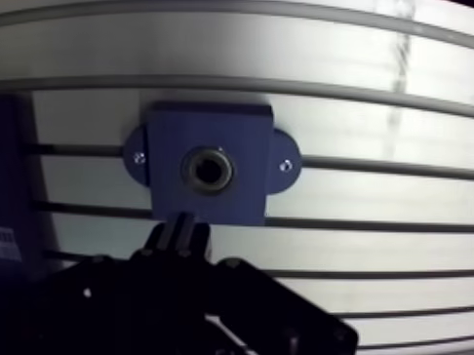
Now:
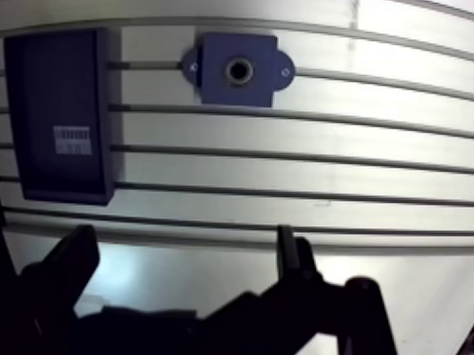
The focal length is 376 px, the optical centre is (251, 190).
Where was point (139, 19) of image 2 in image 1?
[58, 78]
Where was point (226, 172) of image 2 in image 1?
hidden
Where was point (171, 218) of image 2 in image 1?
hidden
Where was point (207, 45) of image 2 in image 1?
[154, 130]
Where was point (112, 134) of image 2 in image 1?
[43, 237]
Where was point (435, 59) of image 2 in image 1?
out of view
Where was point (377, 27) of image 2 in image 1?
[435, 90]
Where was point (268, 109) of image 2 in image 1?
[260, 214]
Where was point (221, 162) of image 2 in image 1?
hidden
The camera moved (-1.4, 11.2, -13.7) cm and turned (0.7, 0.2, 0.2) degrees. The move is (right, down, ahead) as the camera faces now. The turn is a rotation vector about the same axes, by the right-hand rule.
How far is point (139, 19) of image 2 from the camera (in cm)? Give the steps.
In image 1: (58, 78)
Lens distortion: too large to triangulate
Depth by eye ≈ 36.7 cm
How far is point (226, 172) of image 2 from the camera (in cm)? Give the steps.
In image 1: hidden, so can't triangulate
Depth by eye ≈ 44.5 cm
